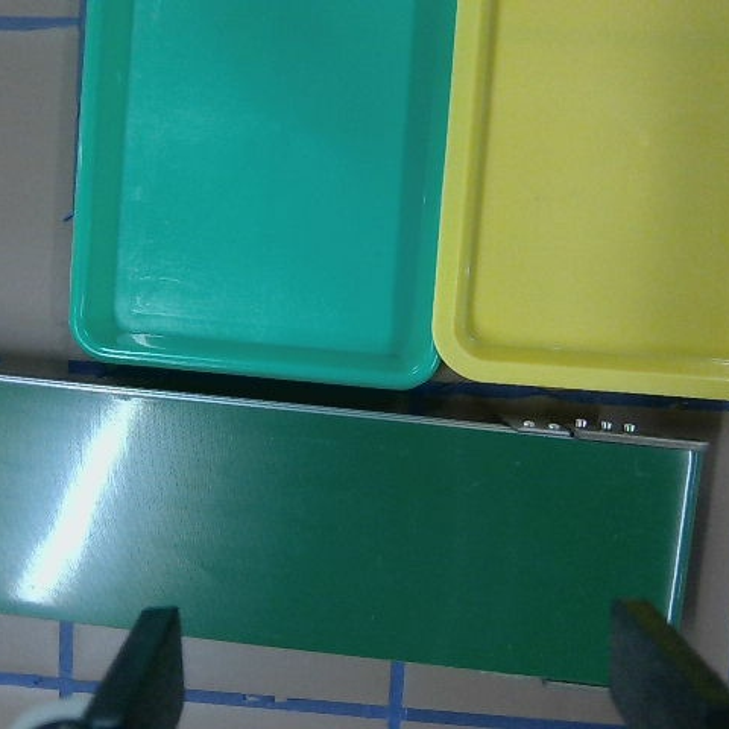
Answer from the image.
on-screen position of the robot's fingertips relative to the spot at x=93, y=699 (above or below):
Above.
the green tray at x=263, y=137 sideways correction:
64 mm to the left.
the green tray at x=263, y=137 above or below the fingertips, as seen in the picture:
Above.
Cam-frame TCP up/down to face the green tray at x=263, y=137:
Up.
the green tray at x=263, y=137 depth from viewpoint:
482 mm.
